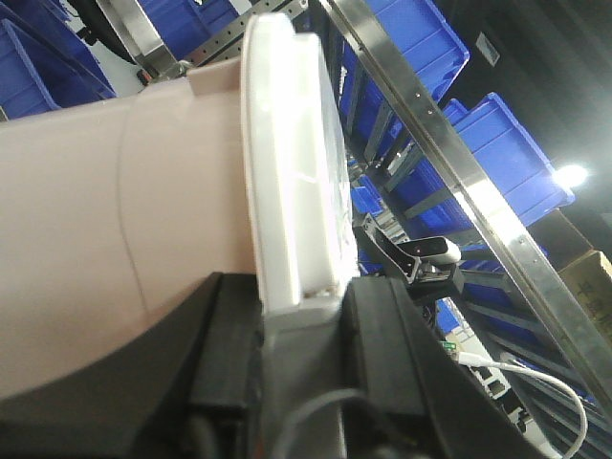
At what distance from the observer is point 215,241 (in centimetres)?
13.7

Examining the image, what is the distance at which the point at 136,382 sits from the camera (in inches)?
2.69

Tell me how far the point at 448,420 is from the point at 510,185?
1.086 metres

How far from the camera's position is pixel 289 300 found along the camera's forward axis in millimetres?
96

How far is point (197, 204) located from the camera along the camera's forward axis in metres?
0.125

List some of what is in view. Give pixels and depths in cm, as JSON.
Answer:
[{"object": "white lid", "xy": [287, 163], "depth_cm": 10.7}, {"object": "white bin", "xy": [115, 221], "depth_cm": 12.5}]

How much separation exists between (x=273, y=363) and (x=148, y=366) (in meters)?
0.032

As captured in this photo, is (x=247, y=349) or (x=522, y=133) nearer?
(x=247, y=349)

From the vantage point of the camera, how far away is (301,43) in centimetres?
11.4

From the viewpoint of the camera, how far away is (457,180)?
3.307 ft

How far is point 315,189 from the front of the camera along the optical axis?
0.100 m

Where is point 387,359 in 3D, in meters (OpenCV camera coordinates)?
(0.016, 0.026, 0.081)

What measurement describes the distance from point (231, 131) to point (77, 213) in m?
0.047

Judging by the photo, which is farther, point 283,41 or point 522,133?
point 522,133

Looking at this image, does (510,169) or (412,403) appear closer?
(412,403)

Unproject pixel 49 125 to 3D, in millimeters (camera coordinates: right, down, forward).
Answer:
(-70, -24, 136)

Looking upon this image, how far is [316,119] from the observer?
0.105m

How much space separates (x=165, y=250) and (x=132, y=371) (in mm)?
57
